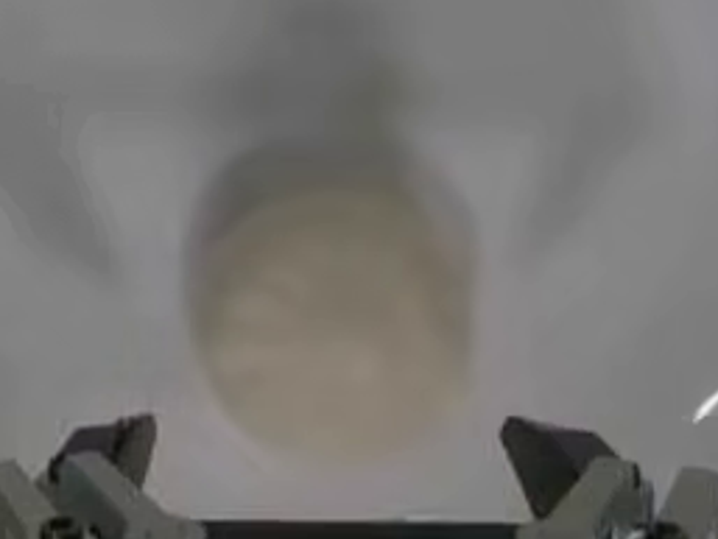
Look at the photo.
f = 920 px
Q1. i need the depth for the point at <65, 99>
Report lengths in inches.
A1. 10.3 inches

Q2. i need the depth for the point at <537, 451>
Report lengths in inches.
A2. 8.3 inches

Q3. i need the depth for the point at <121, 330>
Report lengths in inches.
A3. 10.8 inches

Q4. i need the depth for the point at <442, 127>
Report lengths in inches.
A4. 11.4 inches

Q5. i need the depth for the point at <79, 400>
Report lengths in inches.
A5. 10.7 inches

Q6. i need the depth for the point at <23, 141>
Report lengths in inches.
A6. 10.3 inches

